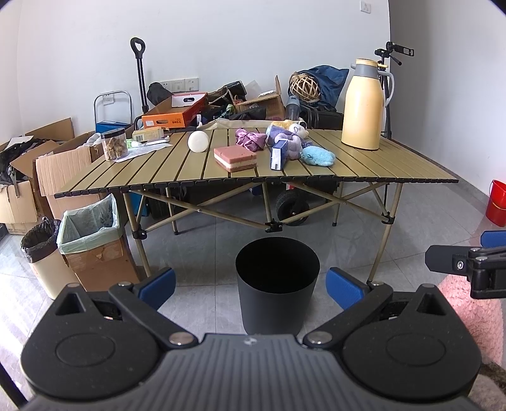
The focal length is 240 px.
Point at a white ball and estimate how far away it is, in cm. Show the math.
Pixel: (198, 141)
Edge pixels: (187, 141), (209, 141)
Size in the image = 209 − 187 = 22 px
True size ≈ 6.4 cm
Depth = focal length × true size ÷ size in the image = 240 × 6.4 ÷ 22 = 69.8 cm
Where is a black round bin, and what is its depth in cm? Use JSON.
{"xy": [278, 285], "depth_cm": 77.5}
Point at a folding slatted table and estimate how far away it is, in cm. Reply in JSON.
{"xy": [364, 164], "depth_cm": 59.8}
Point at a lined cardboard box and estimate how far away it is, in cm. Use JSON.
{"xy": [92, 240], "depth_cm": 57.8}
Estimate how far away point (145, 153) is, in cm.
69.8
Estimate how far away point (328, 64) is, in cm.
132.6
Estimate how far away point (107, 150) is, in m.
0.65
